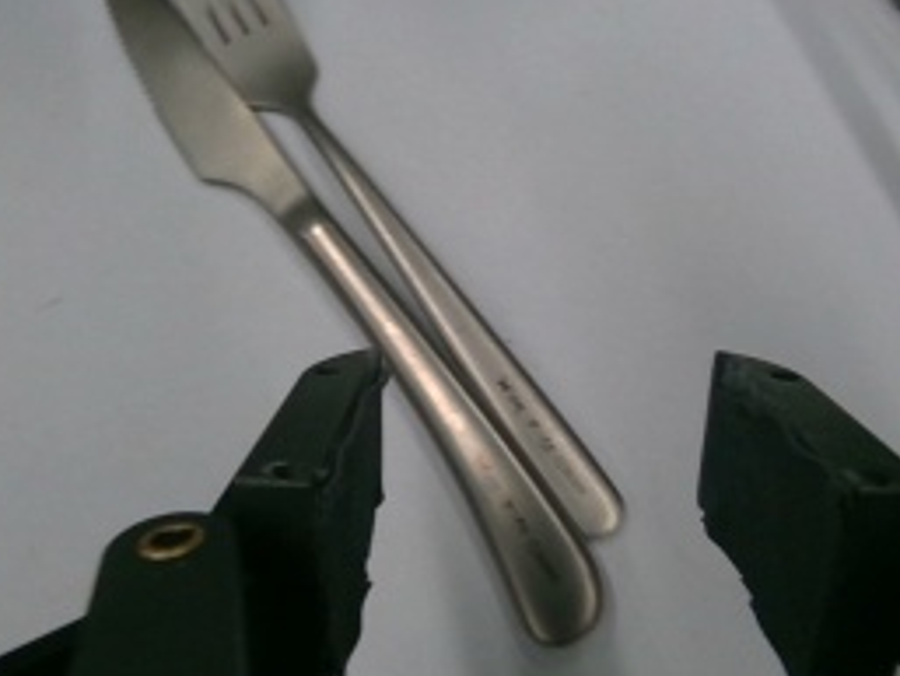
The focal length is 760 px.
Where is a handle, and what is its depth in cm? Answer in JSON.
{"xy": [537, 551], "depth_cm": 14.8}
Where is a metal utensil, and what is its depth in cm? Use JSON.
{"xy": [215, 127], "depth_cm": 19.6}
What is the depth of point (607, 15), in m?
0.207
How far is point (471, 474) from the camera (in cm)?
15.7
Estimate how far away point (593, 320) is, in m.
0.173
